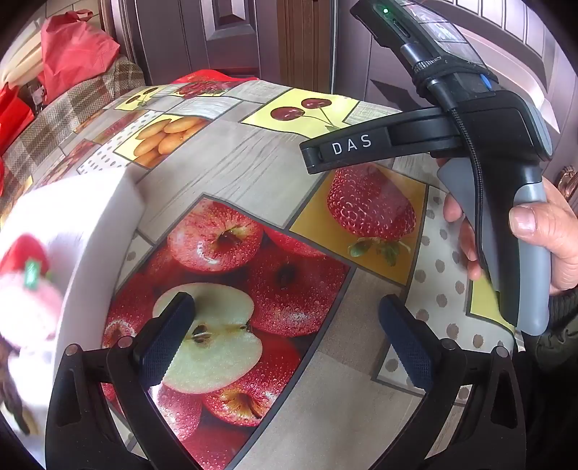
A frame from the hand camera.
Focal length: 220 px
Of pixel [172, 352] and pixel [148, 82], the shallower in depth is pixel [172, 352].
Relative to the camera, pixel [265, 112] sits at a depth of 0.237 meters.
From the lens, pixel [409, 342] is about 0.072 meters away.
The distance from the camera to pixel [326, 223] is 0.142 meters.
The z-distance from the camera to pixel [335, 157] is 0.114 meters.
